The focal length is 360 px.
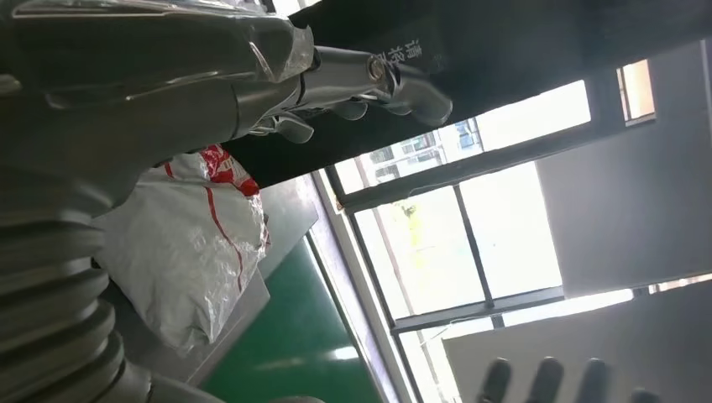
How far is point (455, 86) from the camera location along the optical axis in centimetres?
28.5

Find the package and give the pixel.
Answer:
(190, 252)

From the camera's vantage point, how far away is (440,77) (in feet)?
0.933
